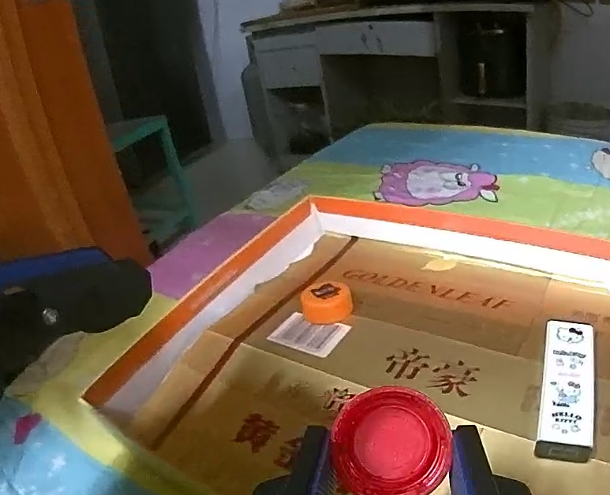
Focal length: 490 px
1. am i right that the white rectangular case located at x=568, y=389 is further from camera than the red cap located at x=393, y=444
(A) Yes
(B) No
A
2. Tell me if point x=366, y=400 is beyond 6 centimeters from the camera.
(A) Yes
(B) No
A
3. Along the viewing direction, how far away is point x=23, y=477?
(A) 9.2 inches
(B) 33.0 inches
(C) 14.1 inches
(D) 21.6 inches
A
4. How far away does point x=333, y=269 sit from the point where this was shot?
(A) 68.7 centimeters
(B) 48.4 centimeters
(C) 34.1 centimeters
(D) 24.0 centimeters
C
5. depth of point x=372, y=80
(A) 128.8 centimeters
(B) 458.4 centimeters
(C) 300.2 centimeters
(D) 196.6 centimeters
D
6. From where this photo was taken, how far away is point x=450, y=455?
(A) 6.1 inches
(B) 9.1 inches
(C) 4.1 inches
C
